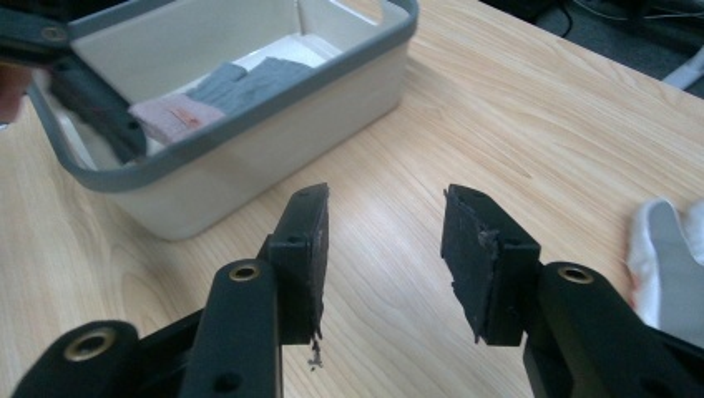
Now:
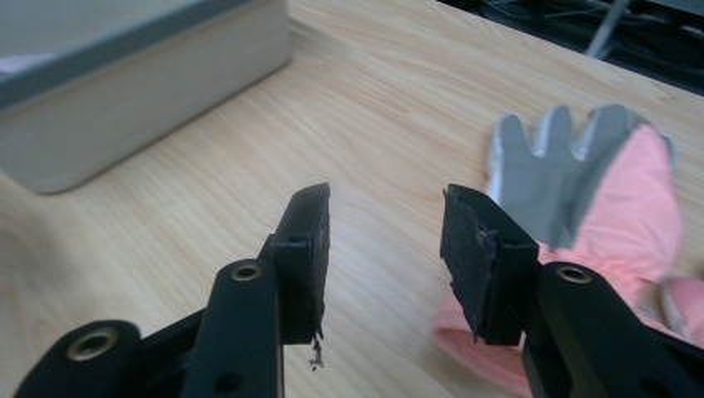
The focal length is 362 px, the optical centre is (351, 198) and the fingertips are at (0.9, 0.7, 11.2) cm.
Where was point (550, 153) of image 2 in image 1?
out of view
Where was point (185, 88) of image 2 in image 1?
[303, 140]
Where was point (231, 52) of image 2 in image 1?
[351, 103]
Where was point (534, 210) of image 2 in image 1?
out of view
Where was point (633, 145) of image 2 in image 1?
out of view
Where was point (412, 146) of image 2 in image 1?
[537, 221]
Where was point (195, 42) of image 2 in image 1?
[322, 98]
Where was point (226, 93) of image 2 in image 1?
[338, 140]
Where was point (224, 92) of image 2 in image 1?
[337, 139]
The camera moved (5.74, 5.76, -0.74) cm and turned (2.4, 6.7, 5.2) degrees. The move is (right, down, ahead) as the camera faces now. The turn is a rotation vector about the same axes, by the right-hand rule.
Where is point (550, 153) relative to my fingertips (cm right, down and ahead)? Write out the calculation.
Match in image 1: out of view, so can't triangulate
Estimated depth ≈ 23.5 cm
Right of the camera = (x − centre x) × depth ÷ focal length = (550 − 351) × 23.5 ÷ 362 = 12.9 cm
Down from the camera = (y − centre y) × depth ÷ focal length = (153 − 198) × 23.5 ÷ 362 = -2.9 cm
From the fingertips = (right, down, depth) − fingertips = (12.9, -2.9, 23.5) − (0.9, 0.7, 11.2) = (12.0, -3.6, 12.3) cm
Between the fingers? no
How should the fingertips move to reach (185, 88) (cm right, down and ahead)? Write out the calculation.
Match in image 1: (303, 140)
Lens distortion: small
Corrected for the turn = (303, 140) rotated by (-2.4, -6.7, -5.2) degrees = (255, 161)
Parallax in y = 161 − 88 = 73 px
Pixels from centre = 161 − 198 = -37 px
Depth = (focal length × move down − pixels from centre × move ahead) ÷ parallax = (362 × 5.76 − (-37) × (-0.74)) ÷ 73 = (2085.12 − 27.38) ÷ 73 = 2057.74 ÷ 73 = 28.2 cm
Right of the camera = (x − centre x) × depth ÷ focal length = (185 − 351) × 28.2 ÷ 362 = -12.9 cm
Down from the camera = (y − centre y) × depth ÷ focal length = (88 − 198) × 28.2 ÷ 362 = -8.6 cm
From the fingertips = (right, down, depth) − fingertips = (-12.9, -8.6, 28.2) − (0.9, 0.7, 11.2) = (-13.8, -9.3, 17.0) cm
Between the fingers? no
